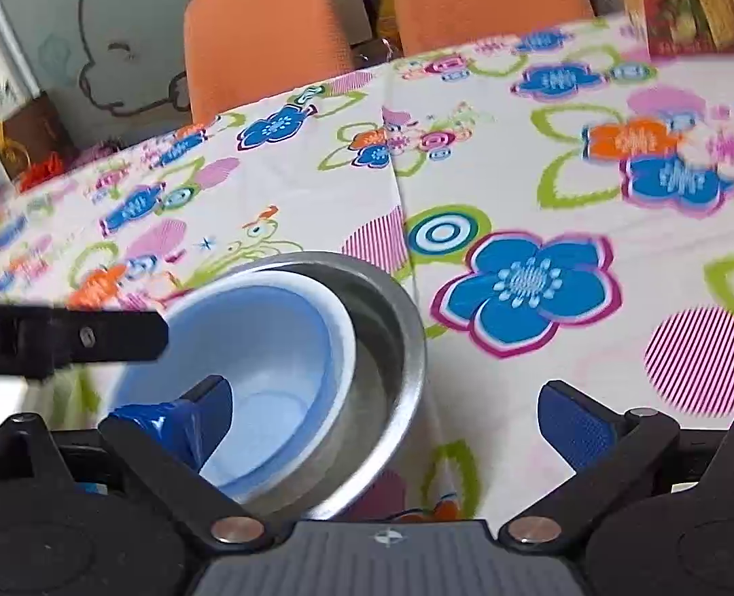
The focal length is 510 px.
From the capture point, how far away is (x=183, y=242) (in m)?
0.371

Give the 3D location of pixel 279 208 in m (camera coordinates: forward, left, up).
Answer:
(0.359, 0.063, 0.064)

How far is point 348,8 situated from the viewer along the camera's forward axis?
1088 millimetres

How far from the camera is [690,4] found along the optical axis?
311 millimetres

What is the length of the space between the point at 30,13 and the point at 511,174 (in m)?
1.838

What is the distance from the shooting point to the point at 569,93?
0.356m

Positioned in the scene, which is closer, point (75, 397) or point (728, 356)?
point (728, 356)

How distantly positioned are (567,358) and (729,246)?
0.107 m

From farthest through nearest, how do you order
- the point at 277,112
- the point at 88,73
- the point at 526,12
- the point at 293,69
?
the point at 88,73
the point at 293,69
the point at 526,12
the point at 277,112

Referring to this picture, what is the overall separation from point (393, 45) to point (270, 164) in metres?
0.863

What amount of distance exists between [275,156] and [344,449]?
0.337 m

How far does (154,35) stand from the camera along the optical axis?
1.365 m

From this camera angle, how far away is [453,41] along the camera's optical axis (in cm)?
84.1

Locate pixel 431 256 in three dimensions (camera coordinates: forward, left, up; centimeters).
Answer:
(27.0, -3.5, 2.2)

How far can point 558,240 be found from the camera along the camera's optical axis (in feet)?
0.813

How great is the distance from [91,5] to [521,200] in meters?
1.665

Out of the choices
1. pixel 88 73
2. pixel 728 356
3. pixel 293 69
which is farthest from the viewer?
pixel 88 73

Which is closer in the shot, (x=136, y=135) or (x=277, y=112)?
(x=277, y=112)

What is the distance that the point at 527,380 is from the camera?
198 millimetres

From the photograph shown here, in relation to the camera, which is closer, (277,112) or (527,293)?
(527,293)

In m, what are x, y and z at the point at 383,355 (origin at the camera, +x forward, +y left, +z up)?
(0.170, -0.006, -0.019)

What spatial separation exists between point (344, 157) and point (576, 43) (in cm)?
27.0

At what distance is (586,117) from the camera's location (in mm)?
324
